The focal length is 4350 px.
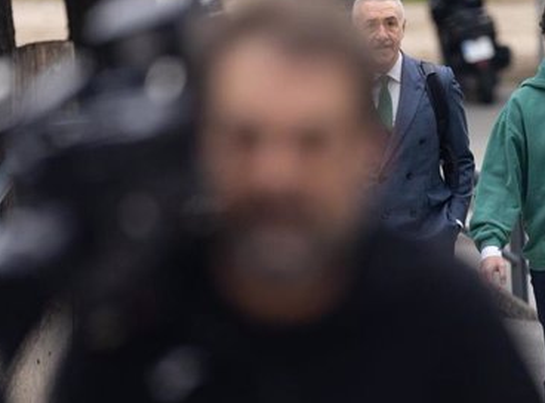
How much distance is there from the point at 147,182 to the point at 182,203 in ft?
0.18

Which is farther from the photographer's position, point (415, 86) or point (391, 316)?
point (415, 86)

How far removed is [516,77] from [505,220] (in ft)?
116

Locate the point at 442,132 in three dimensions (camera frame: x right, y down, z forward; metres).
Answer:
(0.54, -0.22, 13.79)

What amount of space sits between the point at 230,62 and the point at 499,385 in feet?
1.87

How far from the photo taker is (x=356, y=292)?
4.91 meters

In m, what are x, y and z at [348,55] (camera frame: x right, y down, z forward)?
(0.08, -0.16, 4.76)

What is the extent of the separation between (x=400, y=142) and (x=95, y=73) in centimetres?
857

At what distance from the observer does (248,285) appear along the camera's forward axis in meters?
4.86

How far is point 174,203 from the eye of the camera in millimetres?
4882

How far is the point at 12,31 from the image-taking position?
18.0 metres

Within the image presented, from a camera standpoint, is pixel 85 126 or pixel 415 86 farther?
pixel 415 86

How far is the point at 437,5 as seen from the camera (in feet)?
157

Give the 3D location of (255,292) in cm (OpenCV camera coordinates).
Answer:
(-2, 10, 486)

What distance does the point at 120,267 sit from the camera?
4.96 m

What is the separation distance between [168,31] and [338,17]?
231mm

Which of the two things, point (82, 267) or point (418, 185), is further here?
point (418, 185)

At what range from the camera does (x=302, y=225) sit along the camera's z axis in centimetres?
468

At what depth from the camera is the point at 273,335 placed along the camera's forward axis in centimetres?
495

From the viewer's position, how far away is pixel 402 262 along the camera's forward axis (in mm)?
4994

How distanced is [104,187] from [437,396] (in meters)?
0.48
